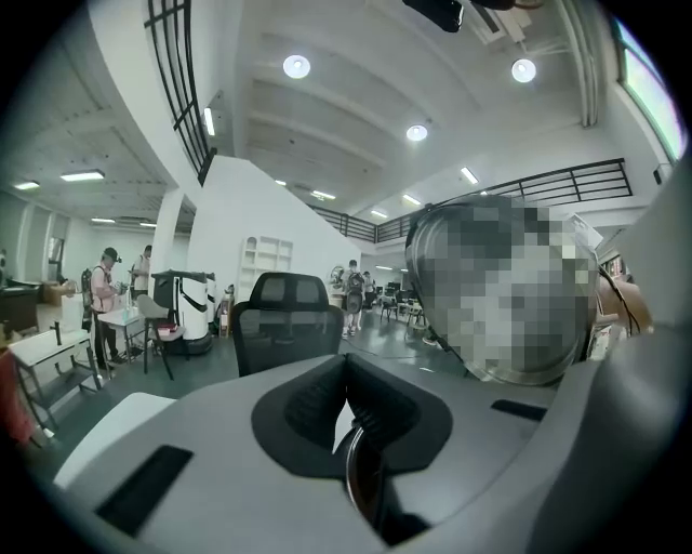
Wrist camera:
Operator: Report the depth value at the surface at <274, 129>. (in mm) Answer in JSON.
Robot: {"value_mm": 4520}
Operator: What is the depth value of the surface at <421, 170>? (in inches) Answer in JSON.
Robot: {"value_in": 234.6}
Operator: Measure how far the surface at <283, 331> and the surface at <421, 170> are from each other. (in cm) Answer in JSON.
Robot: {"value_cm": 784.5}
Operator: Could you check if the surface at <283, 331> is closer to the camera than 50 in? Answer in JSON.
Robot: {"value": true}
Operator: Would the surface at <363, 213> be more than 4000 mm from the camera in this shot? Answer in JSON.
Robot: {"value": true}
